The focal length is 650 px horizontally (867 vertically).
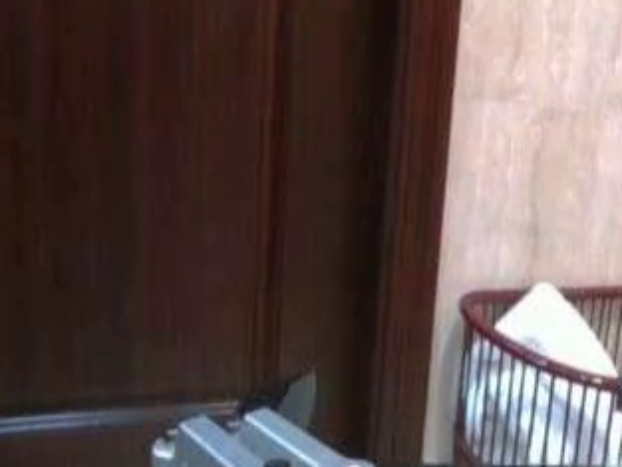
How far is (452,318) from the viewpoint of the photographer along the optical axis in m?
0.904

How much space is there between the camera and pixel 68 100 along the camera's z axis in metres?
0.877

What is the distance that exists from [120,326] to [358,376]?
1.103ft

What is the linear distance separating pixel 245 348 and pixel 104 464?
224mm

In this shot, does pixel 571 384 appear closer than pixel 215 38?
Yes

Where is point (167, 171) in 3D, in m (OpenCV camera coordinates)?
(-0.184, -0.063, 0.918)

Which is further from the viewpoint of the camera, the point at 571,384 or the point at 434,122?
the point at 434,122

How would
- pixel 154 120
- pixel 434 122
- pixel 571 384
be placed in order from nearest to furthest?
pixel 571 384 → pixel 434 122 → pixel 154 120

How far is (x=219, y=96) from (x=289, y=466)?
779mm

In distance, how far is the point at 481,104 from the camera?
84.3 centimetres

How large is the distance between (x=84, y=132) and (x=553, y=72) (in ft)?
2.039

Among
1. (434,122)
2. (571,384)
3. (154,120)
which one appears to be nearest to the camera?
(571,384)

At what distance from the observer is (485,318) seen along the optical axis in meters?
0.882

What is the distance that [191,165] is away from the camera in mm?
919

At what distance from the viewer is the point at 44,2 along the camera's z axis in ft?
2.773

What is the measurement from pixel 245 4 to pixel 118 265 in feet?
1.032

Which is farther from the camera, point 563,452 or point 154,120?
point 154,120

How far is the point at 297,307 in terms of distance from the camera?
3.243ft

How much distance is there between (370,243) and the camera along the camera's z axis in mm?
923

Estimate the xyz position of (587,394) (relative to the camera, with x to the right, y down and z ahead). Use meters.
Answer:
(0.325, 0.144, 0.722)

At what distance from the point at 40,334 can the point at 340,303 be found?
1.317 feet

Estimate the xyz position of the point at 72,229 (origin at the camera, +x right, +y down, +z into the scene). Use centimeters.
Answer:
(-30.1, -0.6, 92.0)

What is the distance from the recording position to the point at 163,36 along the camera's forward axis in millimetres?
873
